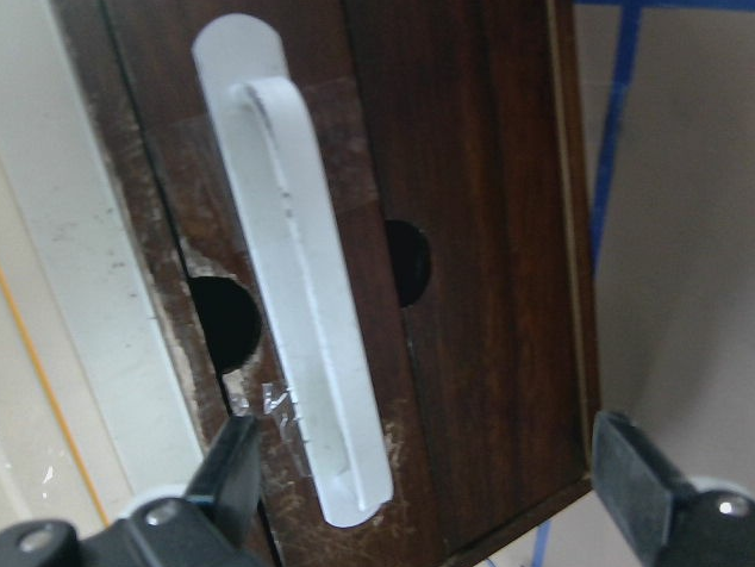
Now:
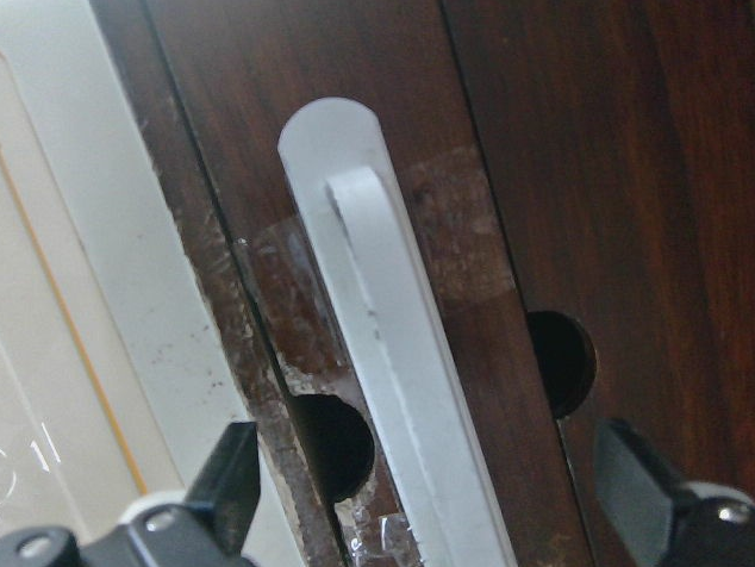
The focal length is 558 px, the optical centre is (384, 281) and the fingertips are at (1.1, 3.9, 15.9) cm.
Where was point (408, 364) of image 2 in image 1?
[313, 239]
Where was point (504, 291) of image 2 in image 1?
[370, 201]
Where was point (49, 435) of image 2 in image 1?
out of view
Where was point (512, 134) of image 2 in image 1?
[382, 73]
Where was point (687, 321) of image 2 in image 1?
[493, 236]
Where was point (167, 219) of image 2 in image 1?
[75, 103]
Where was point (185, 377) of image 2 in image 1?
[86, 255]
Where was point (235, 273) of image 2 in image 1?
[146, 159]
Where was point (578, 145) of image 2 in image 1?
[428, 91]
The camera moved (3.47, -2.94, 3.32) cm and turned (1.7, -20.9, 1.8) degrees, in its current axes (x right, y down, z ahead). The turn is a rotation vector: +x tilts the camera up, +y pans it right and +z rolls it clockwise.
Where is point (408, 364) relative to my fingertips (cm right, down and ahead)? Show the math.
Match in image 1: (313, 239)
Lens distortion: small
With the camera's turn undone = (313, 239) rotated by (-1.7, 20.9, -1.8) degrees = (518, 254)
Disparity in x = 518 - 408 = 110 px
Pixels from centre = 518 - 384 = 134 px
Depth = (focal length * move right - pixels from centre * move ahead) / disparity = (558 * 3.47 - 134 * 3.32) / 110 = (1936.26 - 444.88) / 110 = 1491.38 / 110 = 13.6 cm
Right of the camera = (x - centre x) * depth / focal length = (408 - 384) * 13.6 / 558 = 0.6 cm
Down from the camera = (y - centre y) * depth / focal length = (364 - 281) * 13.6 / 558 = 2.0 cm
From the fingertips = (right, down, depth) - fingertips = (0.6, 2.0, 13.6) - (1.1, 3.9, 15.9) = (-0.5, -1.9, -2.3) cm
Between the fingers? no
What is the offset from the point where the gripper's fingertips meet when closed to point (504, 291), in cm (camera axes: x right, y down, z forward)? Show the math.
Match in image 1: (370, 201)
Lens distortion: small
With the camera's turn undone = (370, 201) rotated by (-1.7, 20.9, -1.8) degrees = (578, 211)
Disparity in y = 211 - 291 = -80 px
Pixels from centre = 211 - 281 = -70 px
Depth = (focal length * move down - pixels from centre * move ahead) / disparity = (558 * (-2.94) - (-70) * 3.32) / (-80) = (-1640.52 - (-232.4)) / (-80) = -1408.12 / (-80) = 17.6 cm
Right of the camera = (x - centre x) * depth / focal length = (504 - 384) * 17.6 / 558 = 3.8 cm
Down from the camera = (y - centre y) * depth / focal length = (291 - 281) * 17.6 / 558 = 0.3 cm
From the fingertips = (right, down, depth) - fingertips = (3.8, 0.3, 17.6) - (1.1, 3.9, 15.9) = (2.7, -3.6, 1.7) cm
Between the fingers? no
